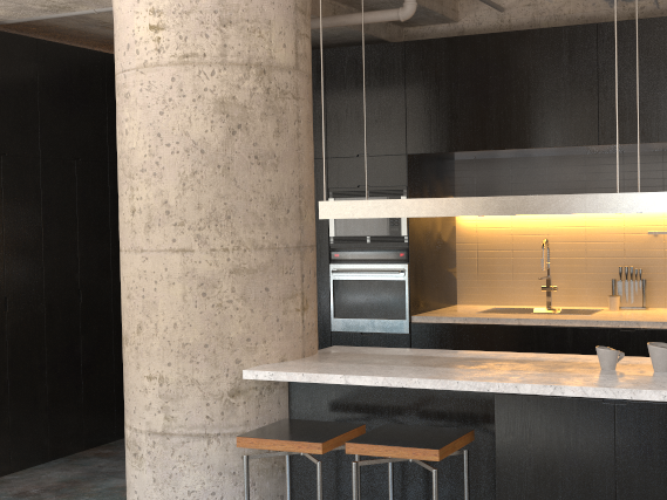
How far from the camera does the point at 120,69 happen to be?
5600 millimetres

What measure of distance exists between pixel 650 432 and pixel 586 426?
27 centimetres

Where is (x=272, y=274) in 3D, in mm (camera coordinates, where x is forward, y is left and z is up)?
(5458, 316, -128)

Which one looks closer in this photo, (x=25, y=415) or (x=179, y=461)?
(x=179, y=461)

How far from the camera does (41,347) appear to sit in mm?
7508

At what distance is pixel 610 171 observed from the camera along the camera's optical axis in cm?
809

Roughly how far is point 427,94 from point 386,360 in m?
2.85

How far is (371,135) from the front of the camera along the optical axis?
7916mm

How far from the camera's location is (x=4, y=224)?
720 cm

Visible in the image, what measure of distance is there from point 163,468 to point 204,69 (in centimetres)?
207

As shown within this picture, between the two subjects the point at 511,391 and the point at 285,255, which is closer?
the point at 511,391

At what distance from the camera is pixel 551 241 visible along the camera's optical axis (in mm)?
8323

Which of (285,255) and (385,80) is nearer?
(285,255)

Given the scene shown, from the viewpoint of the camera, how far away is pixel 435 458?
4.46 m

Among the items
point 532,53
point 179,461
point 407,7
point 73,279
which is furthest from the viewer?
point 73,279

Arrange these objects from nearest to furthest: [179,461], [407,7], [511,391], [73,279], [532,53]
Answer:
[511,391]
[179,461]
[407,7]
[532,53]
[73,279]

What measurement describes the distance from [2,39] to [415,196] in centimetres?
313

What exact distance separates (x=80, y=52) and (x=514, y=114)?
10.7ft

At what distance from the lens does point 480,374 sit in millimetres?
4900

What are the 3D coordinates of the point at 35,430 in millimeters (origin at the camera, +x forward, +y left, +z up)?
(7454, 2087, -1269)

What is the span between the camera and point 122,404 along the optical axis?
8289 millimetres

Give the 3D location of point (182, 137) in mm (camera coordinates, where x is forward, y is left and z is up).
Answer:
(5345, 766, 573)

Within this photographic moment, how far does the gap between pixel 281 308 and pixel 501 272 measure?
3.46 meters
